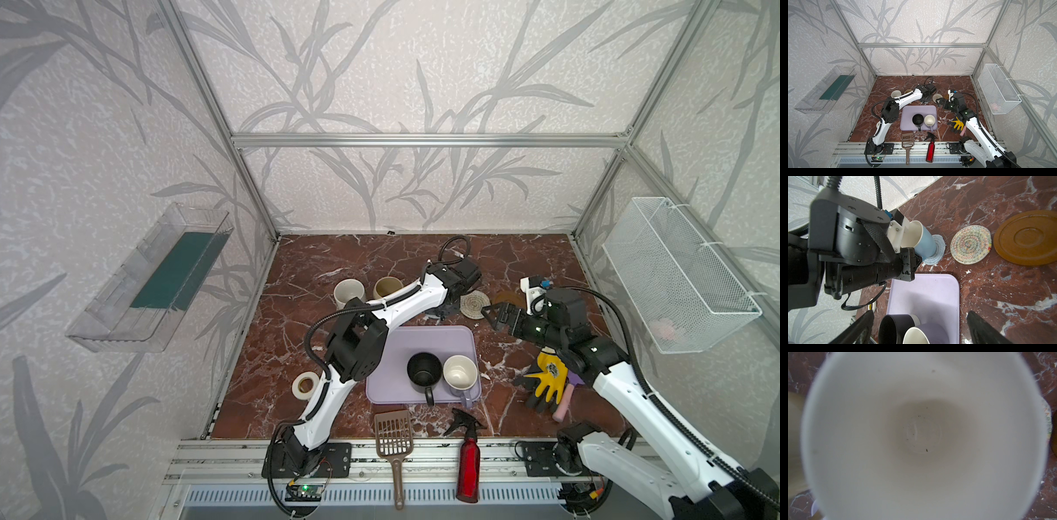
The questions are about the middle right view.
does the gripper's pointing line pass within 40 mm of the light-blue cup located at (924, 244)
Yes.
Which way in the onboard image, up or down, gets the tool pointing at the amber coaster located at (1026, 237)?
Up.
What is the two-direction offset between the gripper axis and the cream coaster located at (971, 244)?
147 mm right, 8 mm up.
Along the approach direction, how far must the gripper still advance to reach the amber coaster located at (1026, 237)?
128 mm.
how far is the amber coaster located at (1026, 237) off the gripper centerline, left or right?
221 mm right.
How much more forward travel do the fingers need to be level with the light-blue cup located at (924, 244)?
187 mm.
